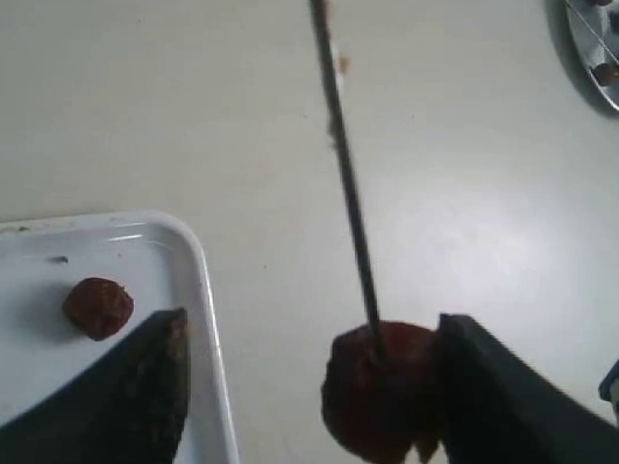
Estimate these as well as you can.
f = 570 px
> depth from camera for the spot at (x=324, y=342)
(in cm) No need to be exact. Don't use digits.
thirty-seven centimetres
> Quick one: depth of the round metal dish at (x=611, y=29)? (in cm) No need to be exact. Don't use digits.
sixty-eight centimetres
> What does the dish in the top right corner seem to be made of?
It seems to be made of shiny metal.
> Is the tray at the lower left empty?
No, it isn't.
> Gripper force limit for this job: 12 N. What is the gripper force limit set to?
The gripper force limit is set to 12 N.
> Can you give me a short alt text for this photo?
A gripper's dark fingers near a dark reddish lump with a thin stick above it, beside a white tray on a pale table.
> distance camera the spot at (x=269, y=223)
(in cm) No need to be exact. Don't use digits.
thirty-six centimetres
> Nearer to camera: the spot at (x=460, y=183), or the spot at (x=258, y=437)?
the spot at (x=258, y=437)
